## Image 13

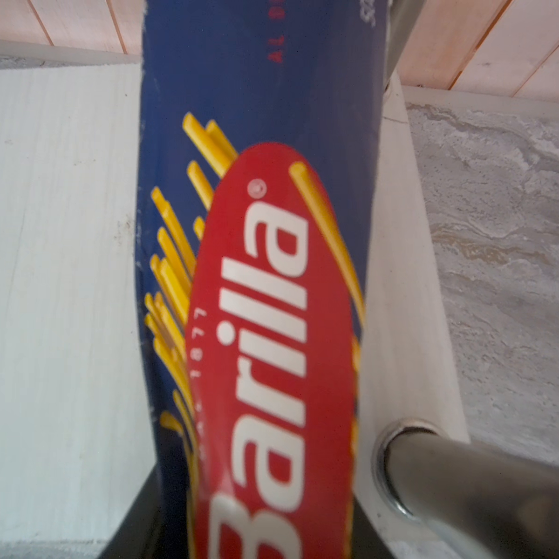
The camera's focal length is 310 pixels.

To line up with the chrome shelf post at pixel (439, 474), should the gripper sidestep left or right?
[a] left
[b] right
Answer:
b
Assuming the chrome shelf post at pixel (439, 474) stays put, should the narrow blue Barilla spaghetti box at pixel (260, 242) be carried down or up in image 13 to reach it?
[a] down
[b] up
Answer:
a
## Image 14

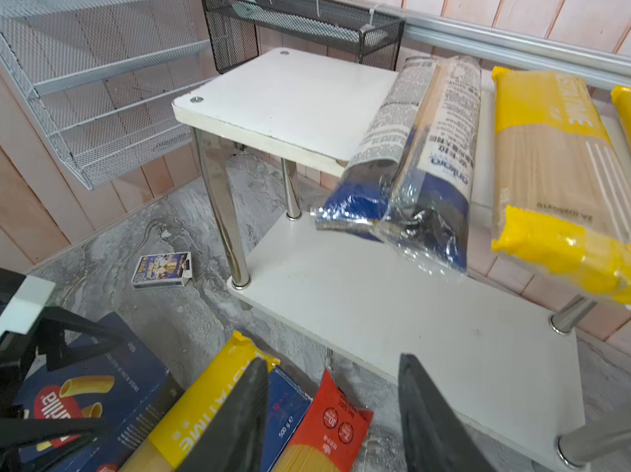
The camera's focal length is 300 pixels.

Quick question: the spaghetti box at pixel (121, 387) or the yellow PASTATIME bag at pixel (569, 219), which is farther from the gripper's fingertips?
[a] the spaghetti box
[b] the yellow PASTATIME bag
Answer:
a
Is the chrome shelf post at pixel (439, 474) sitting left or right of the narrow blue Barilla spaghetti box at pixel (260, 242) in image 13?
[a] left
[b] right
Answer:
b
